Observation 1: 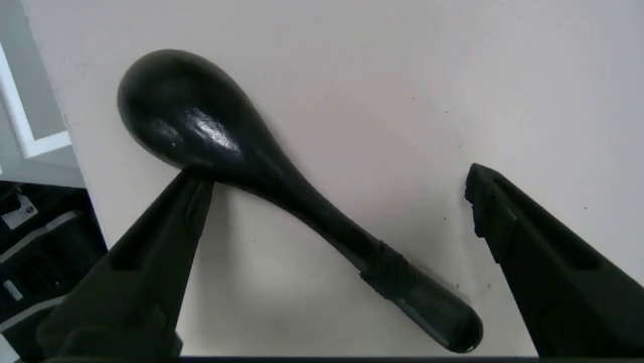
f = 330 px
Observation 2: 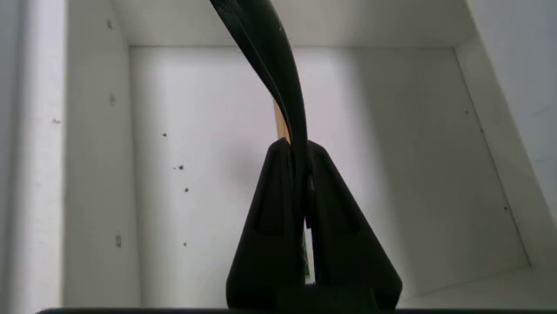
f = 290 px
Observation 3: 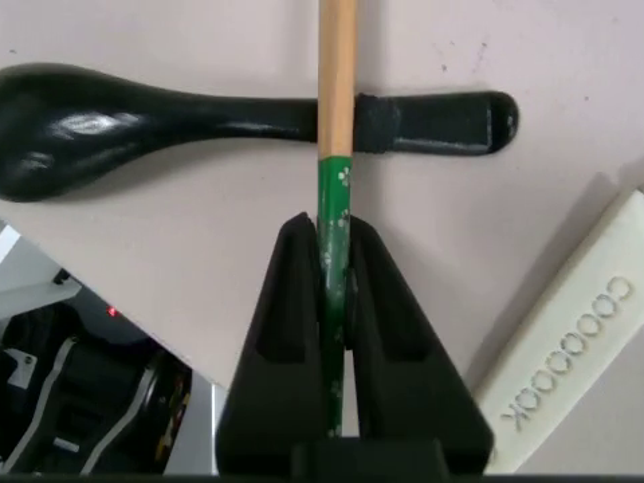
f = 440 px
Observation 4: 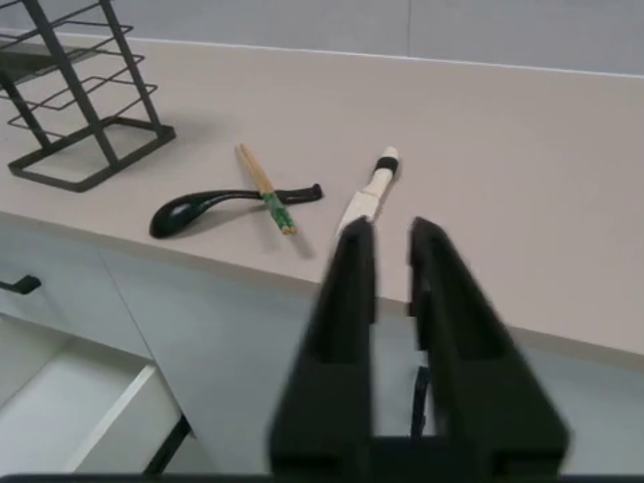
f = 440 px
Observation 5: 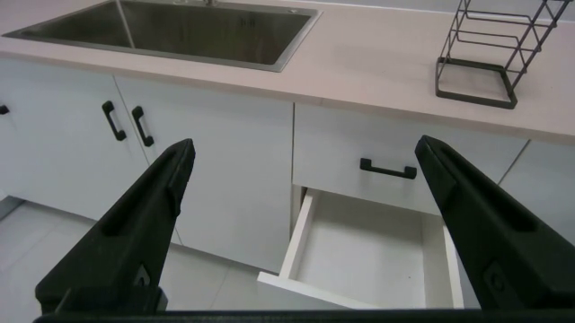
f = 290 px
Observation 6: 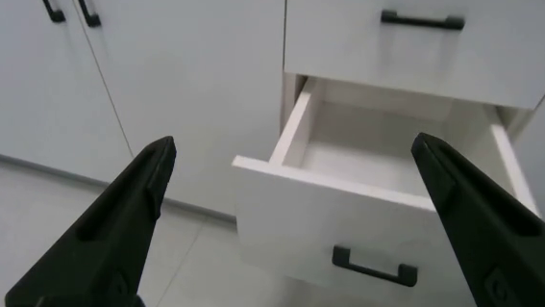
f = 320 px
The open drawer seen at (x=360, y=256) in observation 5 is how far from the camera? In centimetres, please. about 73.1 centimetres
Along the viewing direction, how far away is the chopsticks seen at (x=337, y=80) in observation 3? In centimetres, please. about 10.8 centimetres
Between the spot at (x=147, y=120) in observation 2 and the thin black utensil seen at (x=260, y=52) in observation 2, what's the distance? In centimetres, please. about 20.8 centimetres
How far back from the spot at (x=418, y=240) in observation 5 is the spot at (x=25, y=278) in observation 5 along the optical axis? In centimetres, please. about 26.5 centimetres
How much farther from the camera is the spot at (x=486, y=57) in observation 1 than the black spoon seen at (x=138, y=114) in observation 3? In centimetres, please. 3.4 centimetres
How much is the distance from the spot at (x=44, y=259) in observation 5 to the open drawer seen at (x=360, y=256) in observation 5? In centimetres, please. about 112.1 centimetres
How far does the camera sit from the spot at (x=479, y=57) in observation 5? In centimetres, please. about 63.6 centimetres
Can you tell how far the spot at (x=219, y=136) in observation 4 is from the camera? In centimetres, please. about 59.0 centimetres
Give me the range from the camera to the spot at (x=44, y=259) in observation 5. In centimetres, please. about 107.2 centimetres
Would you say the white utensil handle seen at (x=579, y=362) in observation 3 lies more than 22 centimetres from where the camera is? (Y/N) N
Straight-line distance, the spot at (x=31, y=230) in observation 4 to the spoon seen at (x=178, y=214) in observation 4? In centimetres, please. about 18.0 centimetres
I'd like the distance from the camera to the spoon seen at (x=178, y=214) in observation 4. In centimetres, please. about 41.1 centimetres
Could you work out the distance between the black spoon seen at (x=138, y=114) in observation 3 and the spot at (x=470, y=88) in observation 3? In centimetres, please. about 10.3 centimetres
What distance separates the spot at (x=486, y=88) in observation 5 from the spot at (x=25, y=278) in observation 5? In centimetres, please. about 145.5 centimetres
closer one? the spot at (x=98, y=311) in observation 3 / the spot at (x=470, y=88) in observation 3 the spot at (x=470, y=88) in observation 3
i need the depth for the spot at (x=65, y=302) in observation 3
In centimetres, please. about 68.7 centimetres
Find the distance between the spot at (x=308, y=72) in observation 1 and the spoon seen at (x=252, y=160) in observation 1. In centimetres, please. about 5.2 centimetres
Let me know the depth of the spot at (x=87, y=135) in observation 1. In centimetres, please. about 12.3 centimetres
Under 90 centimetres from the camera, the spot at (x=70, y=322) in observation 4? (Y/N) Y
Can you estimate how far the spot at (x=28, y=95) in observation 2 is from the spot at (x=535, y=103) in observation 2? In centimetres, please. about 22.1 centimetres
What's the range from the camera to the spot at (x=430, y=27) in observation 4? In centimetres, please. about 77.5 centimetres
